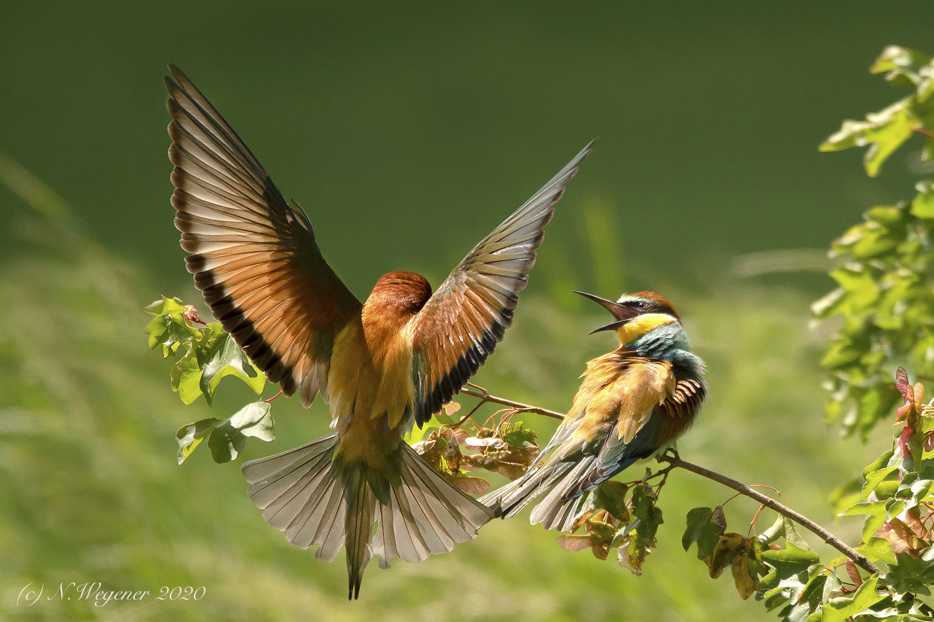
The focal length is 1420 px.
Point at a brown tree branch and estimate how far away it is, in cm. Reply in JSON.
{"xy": [707, 473], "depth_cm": 89.2}
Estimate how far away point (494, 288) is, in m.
0.965
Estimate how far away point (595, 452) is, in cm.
101.0
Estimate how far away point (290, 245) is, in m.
0.972
